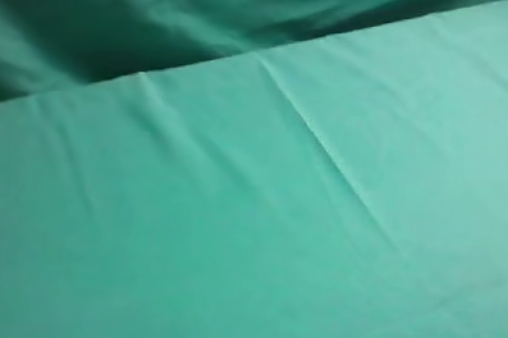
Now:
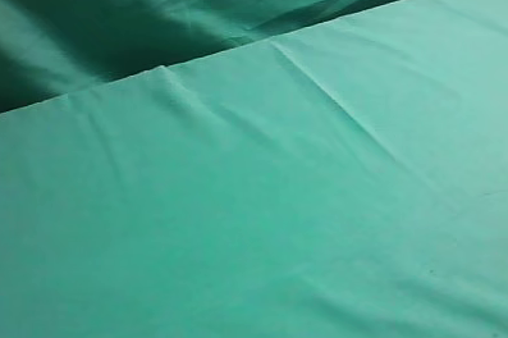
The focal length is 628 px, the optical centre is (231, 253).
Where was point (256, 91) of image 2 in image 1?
[240, 120]
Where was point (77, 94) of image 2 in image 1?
[46, 96]
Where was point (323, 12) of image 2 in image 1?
[316, 24]
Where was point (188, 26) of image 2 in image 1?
[171, 30]
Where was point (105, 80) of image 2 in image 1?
[78, 79]
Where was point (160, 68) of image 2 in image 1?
[139, 75]
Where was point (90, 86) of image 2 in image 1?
[61, 87]
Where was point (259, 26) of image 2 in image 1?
[248, 33]
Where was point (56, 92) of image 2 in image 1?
[24, 91]
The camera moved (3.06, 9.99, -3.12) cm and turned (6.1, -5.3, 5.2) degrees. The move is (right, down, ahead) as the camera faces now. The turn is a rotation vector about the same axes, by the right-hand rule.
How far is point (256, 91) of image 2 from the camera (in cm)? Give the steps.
In image 1: (240, 120)
Lens distortion: small
Corrected for the turn = (240, 120) rotated by (-6.1, 5.3, -5.2) degrees = (289, 185)
Shift in y = 185 - 91 = 94 px
Pixels from centre = 185 - 253 = -68 px
Depth = (focal length × move down - pixels from centre × move ahead) / shift = (628 × 9.99 - (-68) × (-3.12)) / 94 = (6273.72 - 212.16) / 94 = 6061.56 / 94 = 64.5 cm
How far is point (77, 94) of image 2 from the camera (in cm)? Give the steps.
In image 1: (46, 96)
Lens distortion: small
Corrected for the turn = (46, 96) rotated by (-6.1, 5.3, -5.2) degrees = (101, 182)
Shift in y = 182 - 94 = 88 px
Pixels from centre = 182 - 253 = -71 px
Depth = (focal length × move down - pixels from centre × move ahead) / shift = (628 × 9.99 - (-71) × (-3.12)) / 88 = (6273.72 - 221.52) / 88 = 6052.2 / 88 = 68.8 cm
